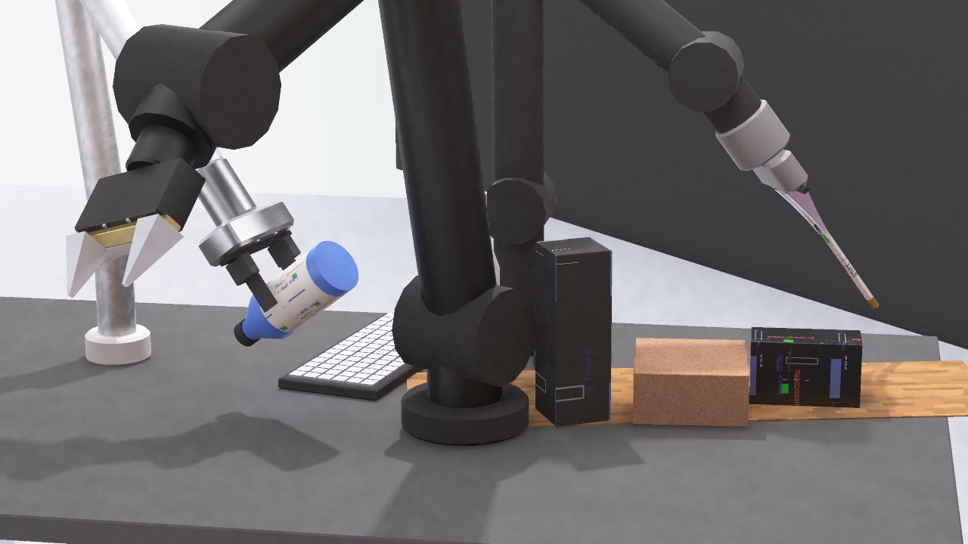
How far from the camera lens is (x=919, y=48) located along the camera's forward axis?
17.990 feet

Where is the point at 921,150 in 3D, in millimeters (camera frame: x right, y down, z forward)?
(1161, -322, 5533)

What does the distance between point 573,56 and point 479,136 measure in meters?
0.641

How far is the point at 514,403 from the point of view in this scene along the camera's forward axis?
2.320m

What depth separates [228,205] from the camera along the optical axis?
2.357 metres

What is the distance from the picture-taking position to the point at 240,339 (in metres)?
2.409

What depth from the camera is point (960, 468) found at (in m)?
4.647

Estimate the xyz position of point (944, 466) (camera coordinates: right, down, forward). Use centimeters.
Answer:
(49.2, 20.8, 222.4)

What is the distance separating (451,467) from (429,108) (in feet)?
1.262

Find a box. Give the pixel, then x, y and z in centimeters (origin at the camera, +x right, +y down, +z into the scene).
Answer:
(805, 367), at (37.1, 11.0, 240.1)

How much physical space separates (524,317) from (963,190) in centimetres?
335.4

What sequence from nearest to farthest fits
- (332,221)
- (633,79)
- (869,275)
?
(869,275) → (633,79) → (332,221)

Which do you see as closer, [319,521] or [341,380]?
[319,521]

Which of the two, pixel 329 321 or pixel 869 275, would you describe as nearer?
pixel 329 321

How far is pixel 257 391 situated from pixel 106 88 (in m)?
0.419

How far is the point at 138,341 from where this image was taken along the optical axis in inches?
101.73

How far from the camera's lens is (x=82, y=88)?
252.7cm

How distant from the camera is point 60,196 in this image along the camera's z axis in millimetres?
7321
